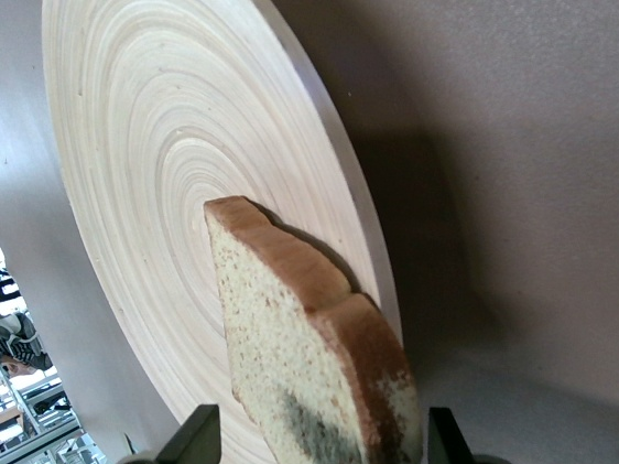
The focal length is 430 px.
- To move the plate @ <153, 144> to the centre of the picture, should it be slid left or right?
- right
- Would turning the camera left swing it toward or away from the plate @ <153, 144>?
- toward
